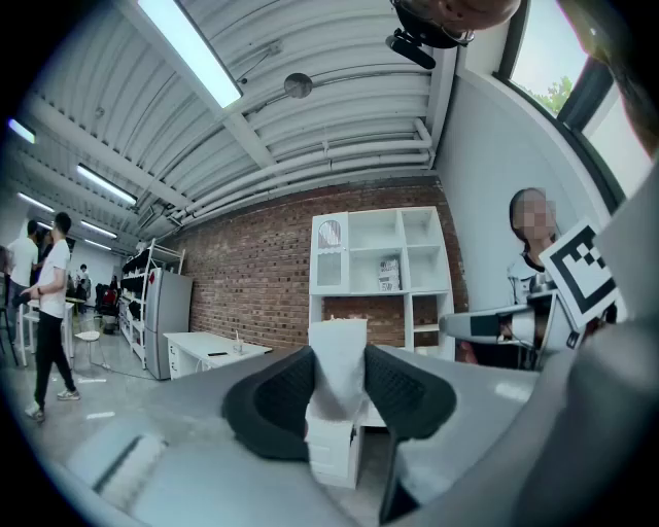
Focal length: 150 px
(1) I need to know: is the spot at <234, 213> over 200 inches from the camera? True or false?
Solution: False
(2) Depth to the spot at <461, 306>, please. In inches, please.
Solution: That's 43 inches.
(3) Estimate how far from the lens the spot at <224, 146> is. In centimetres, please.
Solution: It's 139 centimetres away.
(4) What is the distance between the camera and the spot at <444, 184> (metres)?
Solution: Its depth is about 1.32 metres.
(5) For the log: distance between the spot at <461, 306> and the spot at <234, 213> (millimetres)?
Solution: Around 3037 millimetres.
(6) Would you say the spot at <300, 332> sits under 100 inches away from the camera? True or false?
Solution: True
